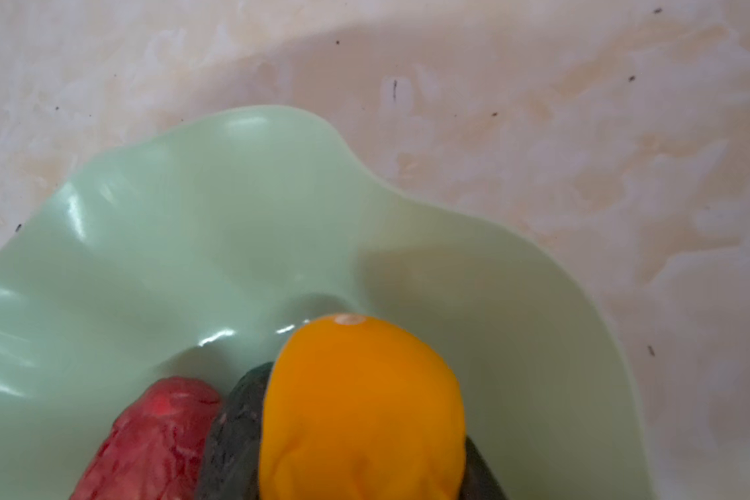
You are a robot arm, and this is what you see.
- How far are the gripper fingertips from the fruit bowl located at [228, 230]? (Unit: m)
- 0.074 m
